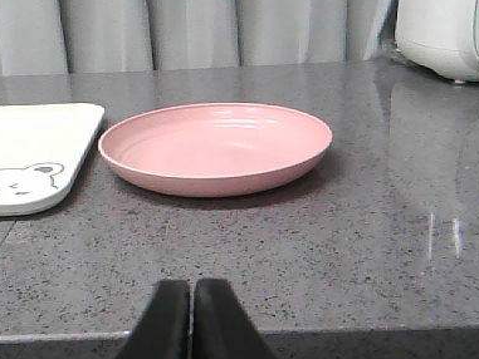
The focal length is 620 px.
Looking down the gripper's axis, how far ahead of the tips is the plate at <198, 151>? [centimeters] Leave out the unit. 42.9
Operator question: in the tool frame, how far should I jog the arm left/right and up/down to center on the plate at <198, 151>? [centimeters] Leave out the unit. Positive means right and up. (+0.8, -11.3)
